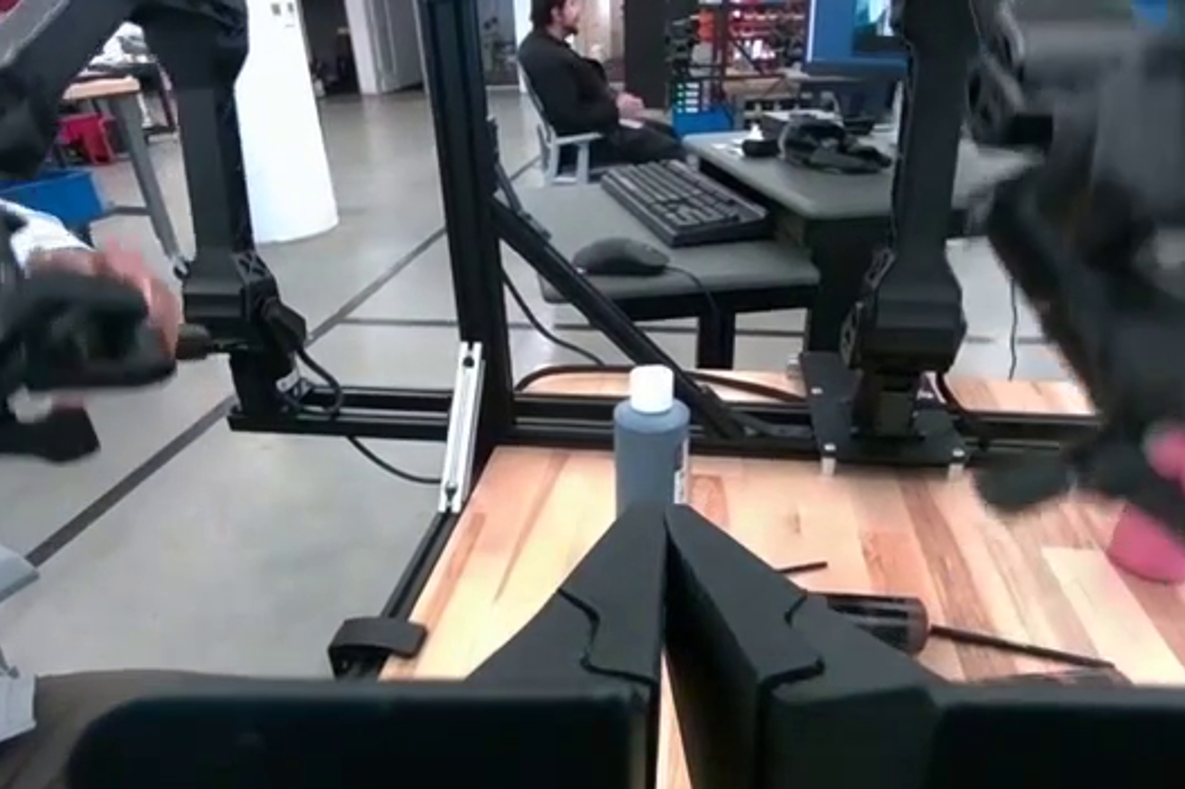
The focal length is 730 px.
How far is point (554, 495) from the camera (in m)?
0.63
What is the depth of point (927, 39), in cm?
51.0
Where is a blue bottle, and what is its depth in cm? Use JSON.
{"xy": [650, 459], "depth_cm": 46.9}
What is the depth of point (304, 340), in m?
0.73
